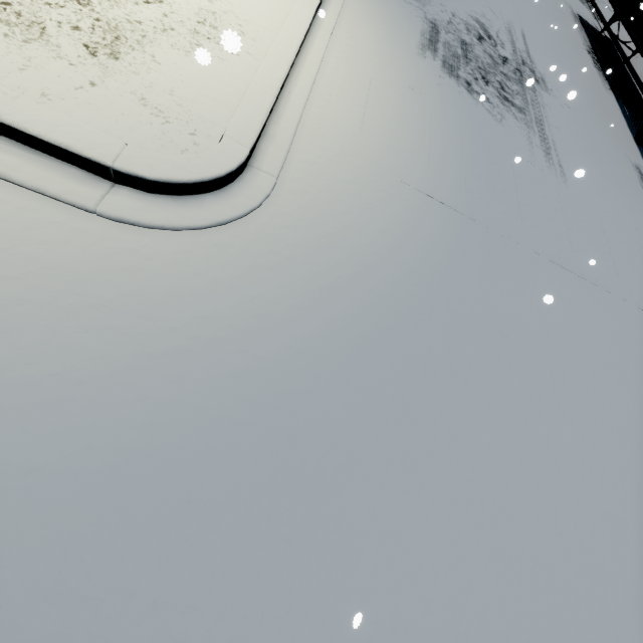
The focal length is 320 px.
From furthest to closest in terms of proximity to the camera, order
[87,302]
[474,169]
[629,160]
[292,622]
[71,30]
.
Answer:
[629,160] > [474,169] > [71,30] > [87,302] > [292,622]

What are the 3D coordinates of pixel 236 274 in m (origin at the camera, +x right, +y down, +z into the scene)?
(-0.90, -0.50, 3.42)

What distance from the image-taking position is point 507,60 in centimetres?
995

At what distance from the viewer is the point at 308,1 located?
5828 mm

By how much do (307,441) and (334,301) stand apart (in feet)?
5.19

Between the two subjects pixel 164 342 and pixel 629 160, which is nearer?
pixel 164 342

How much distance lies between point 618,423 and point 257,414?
562 centimetres

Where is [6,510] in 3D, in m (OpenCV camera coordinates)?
(-2.05, 1.23, 2.09)

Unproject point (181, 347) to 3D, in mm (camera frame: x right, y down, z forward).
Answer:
(-1269, 232, 2912)

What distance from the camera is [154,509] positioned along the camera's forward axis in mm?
2391

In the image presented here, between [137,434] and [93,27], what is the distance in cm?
450

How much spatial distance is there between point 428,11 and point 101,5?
29.4 feet

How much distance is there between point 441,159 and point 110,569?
713cm

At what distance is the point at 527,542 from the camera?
354 cm

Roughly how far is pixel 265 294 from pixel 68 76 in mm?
2940

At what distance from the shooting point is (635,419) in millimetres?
5203

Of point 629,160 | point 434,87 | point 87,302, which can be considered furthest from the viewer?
point 629,160

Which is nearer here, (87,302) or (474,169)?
(87,302)

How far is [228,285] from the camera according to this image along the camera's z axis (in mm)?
3332

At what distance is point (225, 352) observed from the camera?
10.0ft

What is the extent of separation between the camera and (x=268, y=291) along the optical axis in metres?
3.49

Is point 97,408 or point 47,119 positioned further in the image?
point 47,119

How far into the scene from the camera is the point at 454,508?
11.0ft
